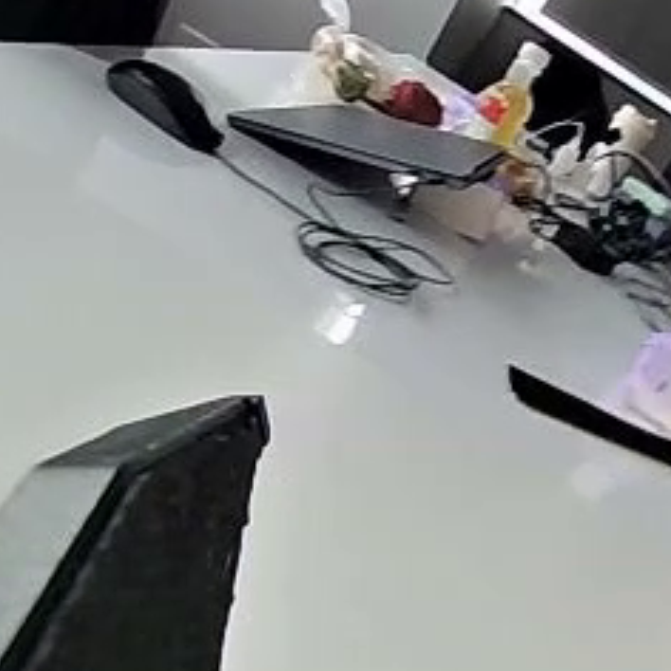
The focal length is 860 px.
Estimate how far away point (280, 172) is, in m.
0.774
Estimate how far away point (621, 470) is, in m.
0.630
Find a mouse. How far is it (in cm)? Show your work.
Position in the image: (140, 83)
Opposite edges: (113, 63), (223, 139)
Apparent size = √((223 − 113)² + (139 − 63)²) = 134 px
True size ≈ 10.9 cm
Distance from the camera = focal length × true size / apparent size = 860 × 10.9 / 134 = 70.0 cm
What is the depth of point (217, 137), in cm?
71.3
